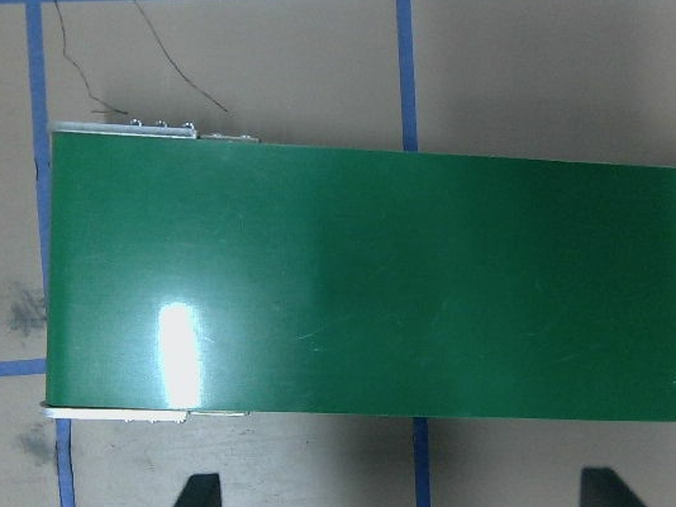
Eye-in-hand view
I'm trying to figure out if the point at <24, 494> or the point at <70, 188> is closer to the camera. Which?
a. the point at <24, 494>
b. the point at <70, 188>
b
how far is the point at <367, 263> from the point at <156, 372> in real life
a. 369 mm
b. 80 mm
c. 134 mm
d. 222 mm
c
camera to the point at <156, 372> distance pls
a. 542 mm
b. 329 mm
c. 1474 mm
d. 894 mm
b
